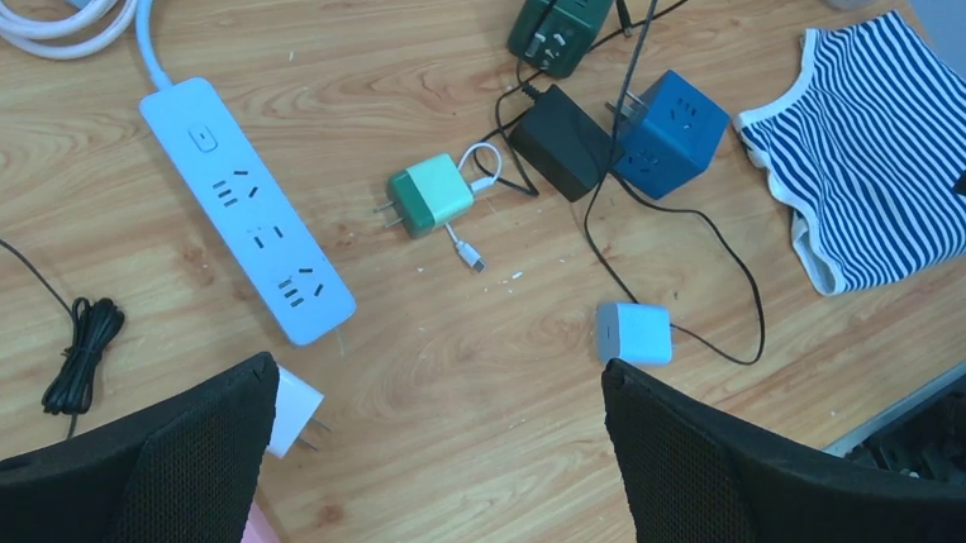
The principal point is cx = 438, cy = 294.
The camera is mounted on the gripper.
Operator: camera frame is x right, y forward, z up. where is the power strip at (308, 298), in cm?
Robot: [-7.5, 31.6, -0.2]
